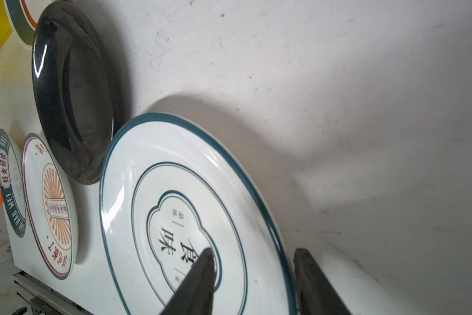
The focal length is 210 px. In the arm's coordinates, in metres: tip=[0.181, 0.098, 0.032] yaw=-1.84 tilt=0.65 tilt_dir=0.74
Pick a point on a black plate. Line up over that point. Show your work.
Black plate: at (73, 85)
Going straight down, the gripper lands at: (266, 240)
Error right in the image ≈ -0.220 m
Error up in the image ≈ 0.082 m
Image right, in the arm's axes = (cos(yaw), sin(yaw)) = (cos(-1.84), sin(-1.84)) = (-0.266, -0.964)
Image up, in the arm's axes = (-sin(yaw), cos(yaw)) = (0.964, -0.266)
Move = error right · image right + error up · image up = -0.220 · (-0.266, -0.964) + 0.082 · (0.964, -0.266) = (0.138, 0.190) m
Target = tip + move = (0.181, 0.098) + (0.138, 0.190) = (0.319, 0.288) m
Distance to move = √(0.138² + 0.190²) = 0.235 m
Lined up to begin with (within 0.02 m)? 0.235 ≥ 0.02, so no
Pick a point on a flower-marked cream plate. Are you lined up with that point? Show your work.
Flower-marked cream plate: at (50, 202)
Going straight down, the gripper lands at: (266, 240)
Error right in the image ≈ -0.357 m
Error up in the image ≈ -0.064 m (measured in the arm's xy plane; from this camera angle, the point appears above the landing spot)
Image right, in the arm's axes = (cos(yaw), sin(yaw)) = (cos(-1.84), sin(-1.84)) = (-0.266, -0.964)
Image up, in the arm's axes = (-sin(yaw), cos(yaw)) = (0.964, -0.266)
Move = error right · image right + error up · image up = -0.357 · (-0.266, -0.964) + (-0.064) · (0.964, -0.266) = (0.033, 0.361) m
Target = tip + move = (0.181, 0.098) + (0.033, 0.361) = (0.214, 0.459) m
Distance to move = √(0.033² + 0.361²) = 0.363 m
Lined up (within 0.02 m)? 0.363 ≥ 0.02, so no
